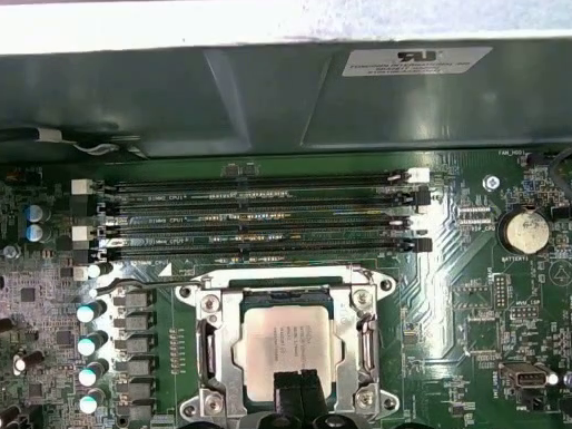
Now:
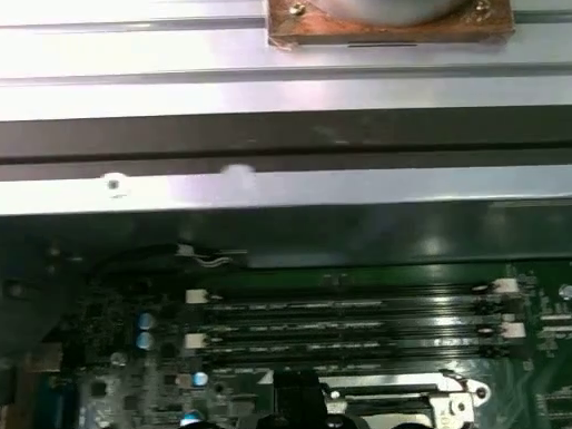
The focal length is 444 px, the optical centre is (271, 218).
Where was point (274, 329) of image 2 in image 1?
[173, 221]
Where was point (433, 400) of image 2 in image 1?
[334, 292]
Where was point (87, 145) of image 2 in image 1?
moved
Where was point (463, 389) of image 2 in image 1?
[367, 281]
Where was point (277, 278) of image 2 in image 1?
[176, 167]
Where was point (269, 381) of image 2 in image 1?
[168, 273]
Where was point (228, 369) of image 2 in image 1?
[125, 261]
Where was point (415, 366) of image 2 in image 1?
[319, 258]
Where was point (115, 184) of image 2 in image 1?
moved
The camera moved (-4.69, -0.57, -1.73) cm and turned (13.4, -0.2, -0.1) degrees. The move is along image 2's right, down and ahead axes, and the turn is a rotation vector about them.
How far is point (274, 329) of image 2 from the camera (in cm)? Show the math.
In image 1: (173, 221)
Lens distortion: small
Without the rotation = (173, 221) rotated by (-13.4, 0.2, 0.1) degrees = (172, 327)
Shift in x = 172 - 274 = -102 px
Pixels from centre = 172 - 271 = -99 px
Depth = (focal length * move right - pixels from centre * move ahead) / shift = (444 * (-4.69) - (-99) * (-1.73)) / (-102) = (-2082.36 - 171.27) / (-102) = -2253.63 / (-102) = 22.1 cm
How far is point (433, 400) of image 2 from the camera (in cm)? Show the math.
In image 1: (334, 292)
Lens distortion: small
Without the rotation = (334, 292) rotated by (-13.4, 0.2, 0.1) degrees = (340, 405)
Shift in x = 340 - 433 = -93 px
Pixels from centre = 340 - 271 = 69 px
Depth = (focal length * move right - pixels from centre * move ahead) / shift = (444 * (-4.69) - 69 * (-1.73)) / (-93) = (-2082.36 - (-119.37)) / (-93) = -1962.99 / (-93) = 21.1 cm
